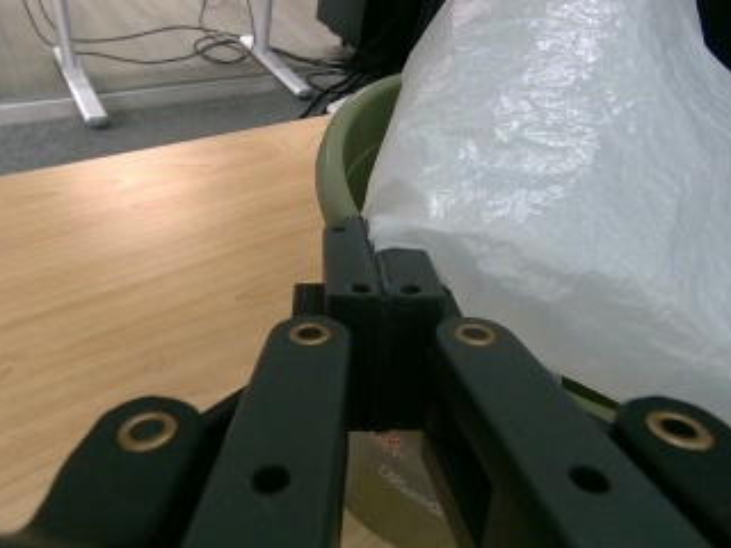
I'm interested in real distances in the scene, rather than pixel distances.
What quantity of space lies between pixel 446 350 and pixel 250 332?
299 millimetres

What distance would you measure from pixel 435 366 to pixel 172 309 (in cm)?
31.5

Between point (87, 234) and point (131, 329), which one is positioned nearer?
point (131, 329)

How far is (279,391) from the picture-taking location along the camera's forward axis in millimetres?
64

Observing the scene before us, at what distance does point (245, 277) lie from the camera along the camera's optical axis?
15.47 inches

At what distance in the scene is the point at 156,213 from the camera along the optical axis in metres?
0.419

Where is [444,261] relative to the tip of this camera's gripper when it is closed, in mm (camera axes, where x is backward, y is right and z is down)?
(-12, 20, 2)

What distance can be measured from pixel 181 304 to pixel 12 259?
0.428ft

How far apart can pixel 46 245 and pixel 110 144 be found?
4.064 ft

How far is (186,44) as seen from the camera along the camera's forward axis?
1.971 meters

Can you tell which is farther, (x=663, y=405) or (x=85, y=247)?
(x=85, y=247)

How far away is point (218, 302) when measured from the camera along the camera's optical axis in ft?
1.209

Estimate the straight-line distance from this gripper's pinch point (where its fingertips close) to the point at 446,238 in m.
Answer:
0.023

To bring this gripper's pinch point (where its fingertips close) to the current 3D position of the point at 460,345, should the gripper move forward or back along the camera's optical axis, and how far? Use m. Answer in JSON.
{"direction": "back", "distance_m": 0.032}

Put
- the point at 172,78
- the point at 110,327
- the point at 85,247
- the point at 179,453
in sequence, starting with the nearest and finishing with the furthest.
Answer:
the point at 179,453, the point at 110,327, the point at 85,247, the point at 172,78

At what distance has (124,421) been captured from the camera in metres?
0.060

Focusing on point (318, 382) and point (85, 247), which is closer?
point (318, 382)

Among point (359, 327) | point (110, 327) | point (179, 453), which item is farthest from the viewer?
point (110, 327)

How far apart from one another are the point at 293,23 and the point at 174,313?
2.269 m

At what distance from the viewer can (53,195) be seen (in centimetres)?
40.5

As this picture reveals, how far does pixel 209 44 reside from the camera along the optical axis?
2.003m

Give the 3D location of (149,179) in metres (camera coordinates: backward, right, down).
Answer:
(-0.446, -0.200, -0.088)

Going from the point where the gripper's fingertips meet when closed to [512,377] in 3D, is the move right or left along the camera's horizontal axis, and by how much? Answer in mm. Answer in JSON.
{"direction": "right", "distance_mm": 22}

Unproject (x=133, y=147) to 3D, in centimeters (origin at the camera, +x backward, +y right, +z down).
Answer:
(-145.1, -69.9, -38.2)

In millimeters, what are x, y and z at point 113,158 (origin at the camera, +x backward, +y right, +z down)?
(-455, -239, -109)

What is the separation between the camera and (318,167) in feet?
0.593

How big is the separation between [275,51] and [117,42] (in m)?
0.624
